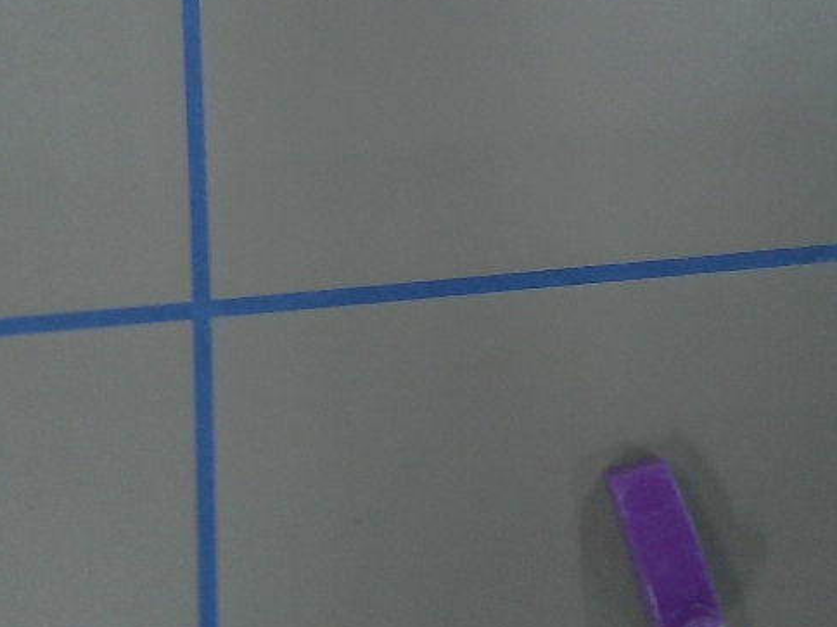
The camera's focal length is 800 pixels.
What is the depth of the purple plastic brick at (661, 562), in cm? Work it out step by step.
Actual size ≈ 3.4 cm
Edges: (637, 571), (701, 550)
Size in pixels = √((701 - 637)² + (571 - 550)²) = 67 px
Depth = focal length · actual size / size in pixels = 800 · 3.4 / 67 = 40.6 cm
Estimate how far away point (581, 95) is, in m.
0.443
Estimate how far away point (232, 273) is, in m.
0.420
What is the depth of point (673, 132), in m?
0.444
